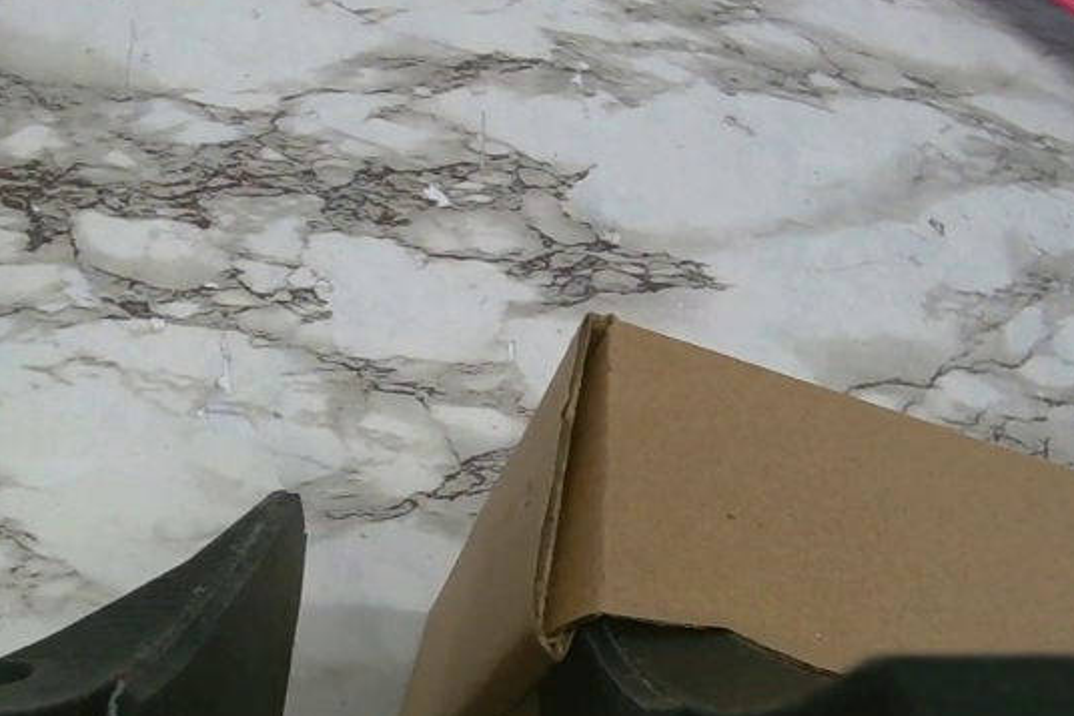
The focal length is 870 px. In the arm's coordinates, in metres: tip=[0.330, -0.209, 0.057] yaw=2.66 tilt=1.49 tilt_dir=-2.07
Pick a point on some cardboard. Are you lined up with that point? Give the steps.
Cardboard: at (718, 500)
Where the gripper would land if lowered straight down: (369, 608)
Offset right in the picture ≈ 0.025 m
Offset up in the picture ≈ -0.024 m, after correcting for the viewing angle (in raw pixels, the point is above the landing spot)
Picture right, in the arm's axes = (cos(yaw), sin(yaw)) = (cos(2.66), sin(2.66)) = (-0.886, 0.463)
Picture up, in the arm's axes = (-sin(yaw), cos(yaw)) = (-0.463, -0.886)
Move = offset right × picture right + offset up × picture up = 0.025 × (-0.886, 0.463) + (-0.024) × (-0.463, -0.886) = (-0.011, 0.033) m
Target = tip + move = (0.330, -0.209) + (-0.011, 0.033) = (0.319, -0.176) m
Distance to move = √((-0.011)² + 0.033²) = 0.035 m
Lined up (within 0.02 m)? 0.035 ≥ 0.02, so no
